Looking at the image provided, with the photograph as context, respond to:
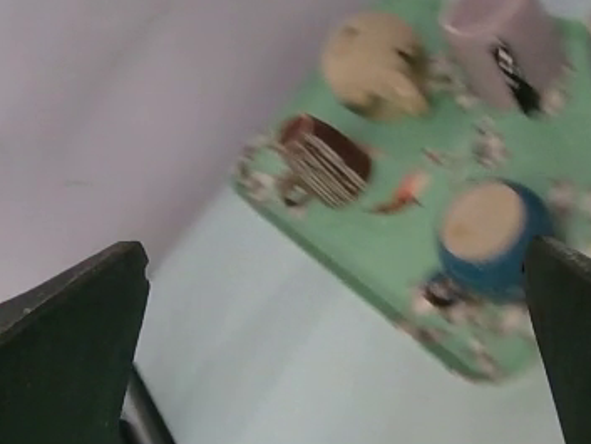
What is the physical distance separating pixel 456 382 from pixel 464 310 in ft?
0.18

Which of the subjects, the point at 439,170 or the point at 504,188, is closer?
the point at 504,188

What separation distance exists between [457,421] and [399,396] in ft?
0.18

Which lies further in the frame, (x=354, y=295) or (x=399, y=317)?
(x=354, y=295)

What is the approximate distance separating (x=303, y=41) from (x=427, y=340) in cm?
48.1

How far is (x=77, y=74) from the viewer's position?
0.73 meters

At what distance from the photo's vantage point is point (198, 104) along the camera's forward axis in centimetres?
80.9

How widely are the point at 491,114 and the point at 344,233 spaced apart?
0.570 feet

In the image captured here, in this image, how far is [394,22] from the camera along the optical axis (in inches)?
24.12

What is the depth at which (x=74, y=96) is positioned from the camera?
737 millimetres

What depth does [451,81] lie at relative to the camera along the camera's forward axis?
0.63 m

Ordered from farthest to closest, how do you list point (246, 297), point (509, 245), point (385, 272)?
1. point (246, 297)
2. point (385, 272)
3. point (509, 245)

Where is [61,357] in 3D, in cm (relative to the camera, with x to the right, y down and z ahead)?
(-3.7, 2.1, 10.9)

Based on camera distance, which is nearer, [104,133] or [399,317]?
[399,317]

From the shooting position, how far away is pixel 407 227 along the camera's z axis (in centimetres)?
57.1

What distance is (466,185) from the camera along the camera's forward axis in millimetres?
551

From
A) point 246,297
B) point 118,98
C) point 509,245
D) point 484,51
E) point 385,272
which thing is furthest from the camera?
point 118,98

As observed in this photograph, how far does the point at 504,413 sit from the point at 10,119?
1.896 feet

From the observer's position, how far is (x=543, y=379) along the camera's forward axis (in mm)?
431

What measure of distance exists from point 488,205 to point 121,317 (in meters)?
0.35

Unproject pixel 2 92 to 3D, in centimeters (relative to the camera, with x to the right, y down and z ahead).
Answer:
(-30.8, -13.7, 70.2)

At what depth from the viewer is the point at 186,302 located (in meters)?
0.73

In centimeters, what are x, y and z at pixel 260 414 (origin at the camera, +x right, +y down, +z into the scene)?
(-2.9, 16.5, 57.8)
